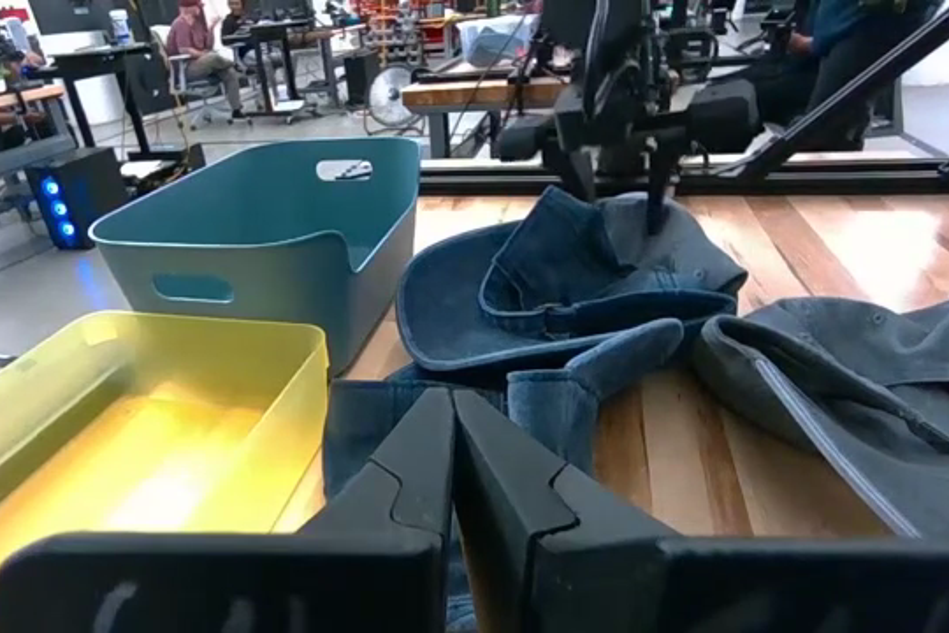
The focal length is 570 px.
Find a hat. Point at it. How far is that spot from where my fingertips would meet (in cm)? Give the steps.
Where the fingertips would meet: pixel (459, 421), depth: about 11.0 cm
Hat: pixel (526, 289), depth: about 43.6 cm
Forward = object depth - fingertip depth = 43.6 - 11.0 = 32.6 cm
Right of the fingertips: about 8.2 cm
Down from the fingertips: about -4.4 cm
Total distance = sqrt(forward^2 + right^2 + down^2) = sqrt(32.6^2 + 8.2^2 + (-4.4)^2) = 33.9 cm
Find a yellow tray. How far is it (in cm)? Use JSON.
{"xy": [143, 431], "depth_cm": 38.6}
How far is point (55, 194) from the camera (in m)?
3.304
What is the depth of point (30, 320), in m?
2.619
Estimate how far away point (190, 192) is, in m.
0.492
